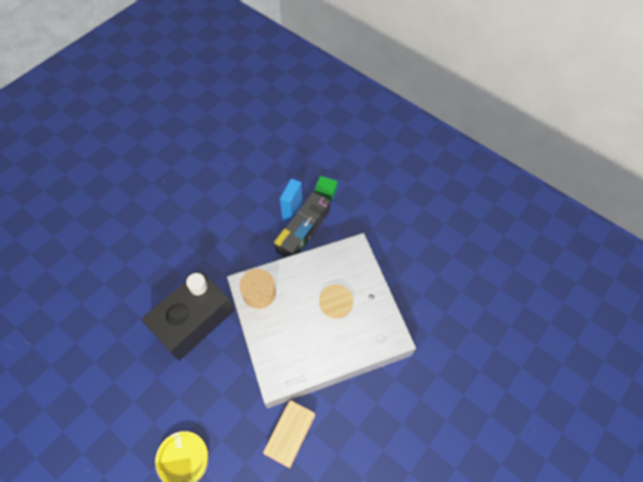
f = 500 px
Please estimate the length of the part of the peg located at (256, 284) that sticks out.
24 mm

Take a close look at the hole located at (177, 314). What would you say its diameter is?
26 mm

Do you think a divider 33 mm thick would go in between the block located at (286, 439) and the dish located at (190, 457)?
yes

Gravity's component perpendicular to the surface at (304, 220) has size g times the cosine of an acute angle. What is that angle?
1°

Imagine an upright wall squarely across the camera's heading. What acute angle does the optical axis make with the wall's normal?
62°

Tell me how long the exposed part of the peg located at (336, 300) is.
6 mm

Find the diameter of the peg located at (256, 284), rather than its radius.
39 mm

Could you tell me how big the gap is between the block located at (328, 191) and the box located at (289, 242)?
11 mm

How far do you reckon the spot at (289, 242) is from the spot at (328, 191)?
97 mm

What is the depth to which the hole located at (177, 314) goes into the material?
8 mm

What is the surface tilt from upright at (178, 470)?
90°

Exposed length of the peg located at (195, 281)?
15 mm

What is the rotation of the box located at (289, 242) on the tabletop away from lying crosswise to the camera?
58°

